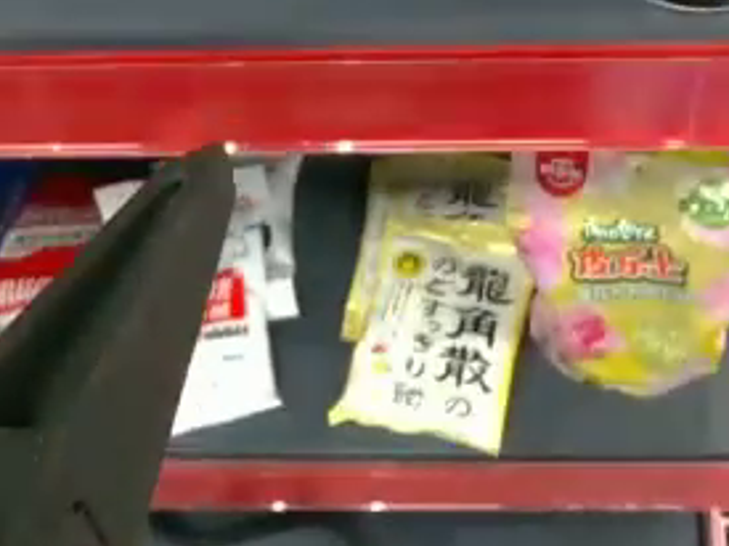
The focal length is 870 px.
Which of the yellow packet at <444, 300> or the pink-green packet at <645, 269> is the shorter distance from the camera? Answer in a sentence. The pink-green packet is closest.
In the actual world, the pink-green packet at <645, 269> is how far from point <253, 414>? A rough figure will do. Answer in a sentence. I get 0.32 m.
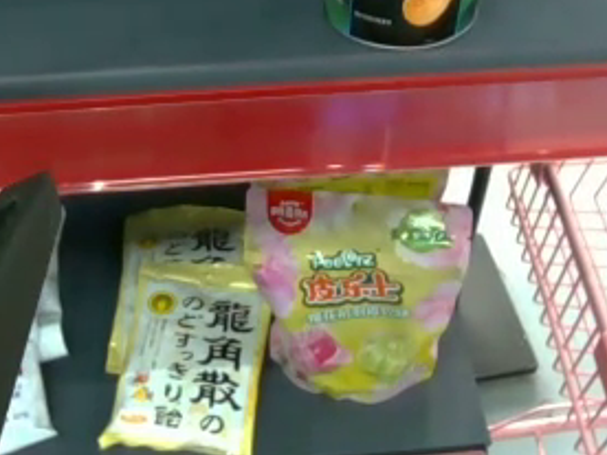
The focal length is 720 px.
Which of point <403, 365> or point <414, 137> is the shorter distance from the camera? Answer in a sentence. Point <414, 137> is closest.
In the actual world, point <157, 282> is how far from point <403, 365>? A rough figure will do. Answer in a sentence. I get 0.25 m.
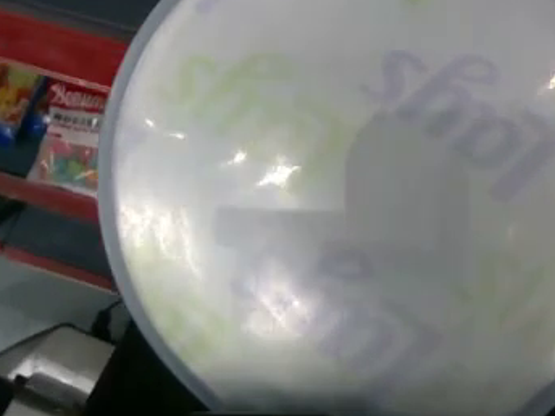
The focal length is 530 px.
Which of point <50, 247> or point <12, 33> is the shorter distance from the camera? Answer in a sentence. Point <12, 33> is closest.
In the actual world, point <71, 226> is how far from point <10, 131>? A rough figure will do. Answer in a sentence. I get 0.43 m.
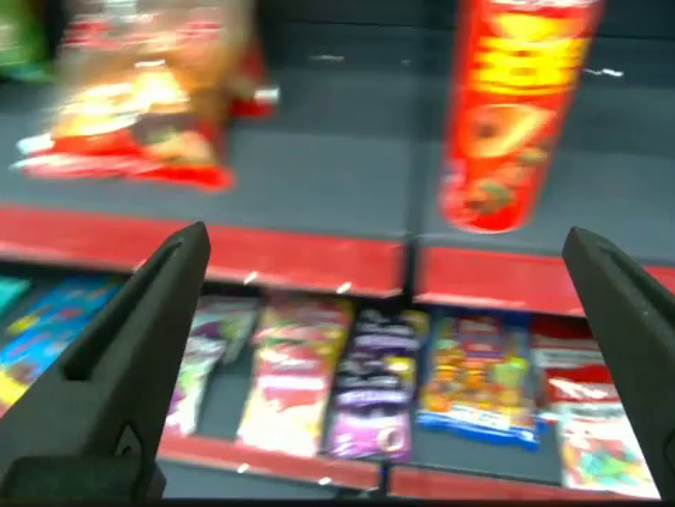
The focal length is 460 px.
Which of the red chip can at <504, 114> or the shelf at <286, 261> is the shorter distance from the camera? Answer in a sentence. The red chip can is closest.
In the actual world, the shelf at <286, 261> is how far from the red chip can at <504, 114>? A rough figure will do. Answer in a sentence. I get 0.18 m.
